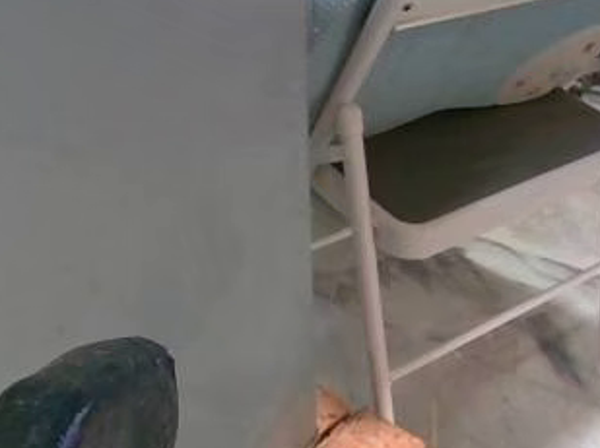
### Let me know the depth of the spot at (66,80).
15.5 inches.

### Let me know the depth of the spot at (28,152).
15.1 inches.

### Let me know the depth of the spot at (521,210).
34.2 inches.

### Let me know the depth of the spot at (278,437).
28.4 inches.

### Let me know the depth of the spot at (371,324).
33.3 inches.

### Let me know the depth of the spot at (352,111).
29.4 inches.

